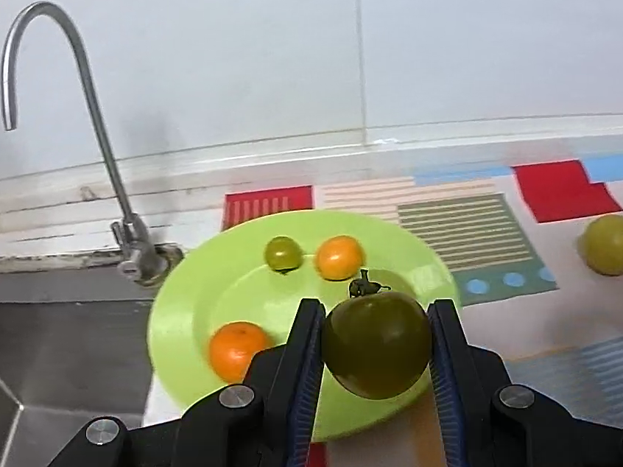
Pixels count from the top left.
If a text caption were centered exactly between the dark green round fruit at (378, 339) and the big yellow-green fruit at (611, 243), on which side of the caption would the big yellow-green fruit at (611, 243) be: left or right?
right

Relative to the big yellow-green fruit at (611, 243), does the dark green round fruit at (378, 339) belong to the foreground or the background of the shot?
the foreground

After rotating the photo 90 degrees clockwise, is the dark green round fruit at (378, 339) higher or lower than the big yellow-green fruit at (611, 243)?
higher

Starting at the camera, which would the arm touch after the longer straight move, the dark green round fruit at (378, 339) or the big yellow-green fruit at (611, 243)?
the big yellow-green fruit

